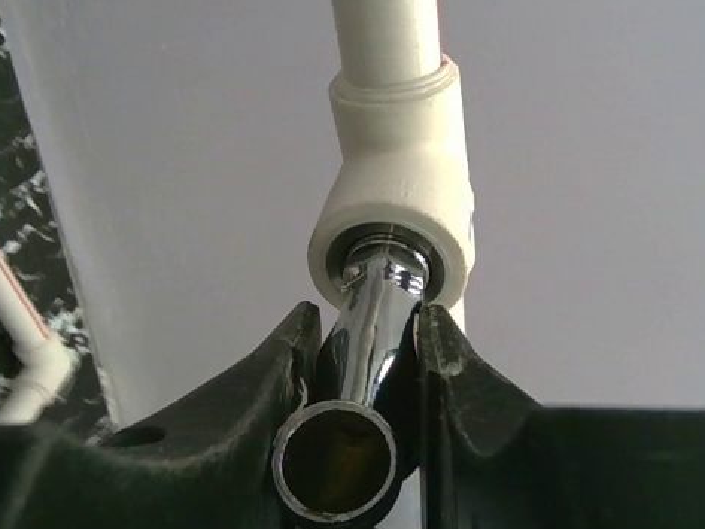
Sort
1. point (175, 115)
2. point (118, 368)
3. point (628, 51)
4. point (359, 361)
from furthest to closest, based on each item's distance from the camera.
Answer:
point (118, 368)
point (175, 115)
point (628, 51)
point (359, 361)

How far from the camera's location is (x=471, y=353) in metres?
0.108

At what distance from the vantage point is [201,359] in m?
0.702

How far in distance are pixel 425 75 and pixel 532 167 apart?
1.428ft

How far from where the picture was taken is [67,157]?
2.024ft

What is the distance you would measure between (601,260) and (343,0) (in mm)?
501

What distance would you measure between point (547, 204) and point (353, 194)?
46.3 centimetres

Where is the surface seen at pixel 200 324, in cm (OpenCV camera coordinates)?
(-15.5, 6.1, 68.2)

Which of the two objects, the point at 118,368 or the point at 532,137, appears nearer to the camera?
the point at 532,137

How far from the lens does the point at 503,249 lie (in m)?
0.594

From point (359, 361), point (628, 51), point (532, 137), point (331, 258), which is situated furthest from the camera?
point (532, 137)

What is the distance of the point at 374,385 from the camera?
0.116 meters

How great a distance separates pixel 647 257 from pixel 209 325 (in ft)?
1.429

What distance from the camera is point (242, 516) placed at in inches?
2.87

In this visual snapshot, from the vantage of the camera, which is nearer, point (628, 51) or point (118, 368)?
point (628, 51)

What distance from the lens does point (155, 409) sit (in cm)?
73.5

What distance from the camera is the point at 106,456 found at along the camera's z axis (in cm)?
4.4

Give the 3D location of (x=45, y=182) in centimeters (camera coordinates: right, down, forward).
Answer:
(-28.0, -7.6, 60.9)

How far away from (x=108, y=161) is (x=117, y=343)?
0.197 m

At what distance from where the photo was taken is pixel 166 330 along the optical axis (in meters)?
0.689

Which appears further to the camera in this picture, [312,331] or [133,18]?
[133,18]

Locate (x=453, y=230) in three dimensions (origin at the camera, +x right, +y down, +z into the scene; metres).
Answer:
(0.023, -0.008, 0.143)

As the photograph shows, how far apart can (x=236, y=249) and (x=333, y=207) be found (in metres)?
0.508
